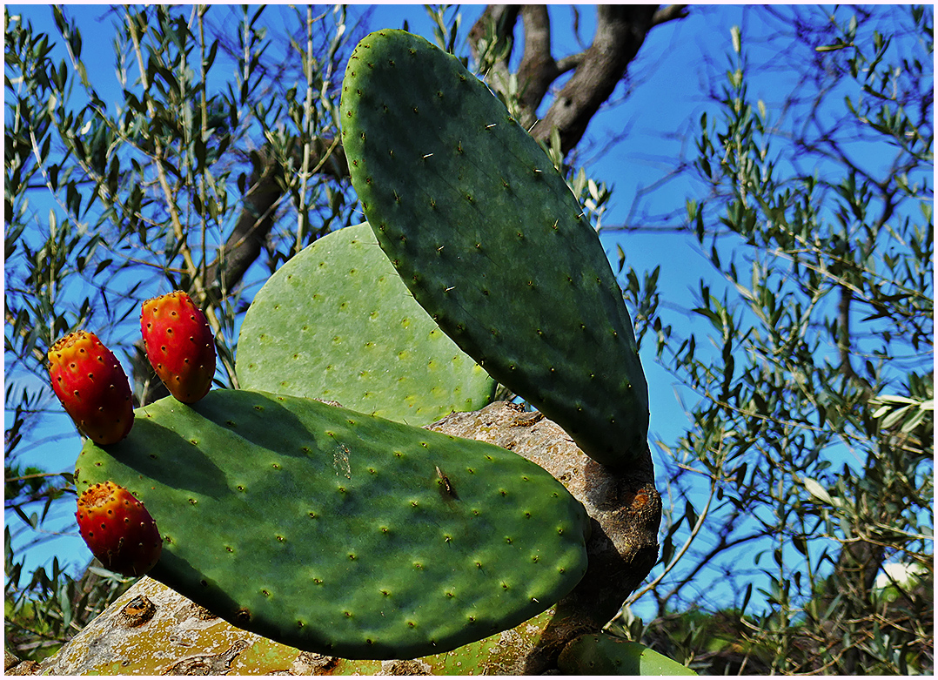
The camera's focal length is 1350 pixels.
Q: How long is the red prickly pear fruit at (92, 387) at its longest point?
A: Roughly 7.2 cm.
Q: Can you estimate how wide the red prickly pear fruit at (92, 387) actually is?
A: Roughly 4.2 cm.
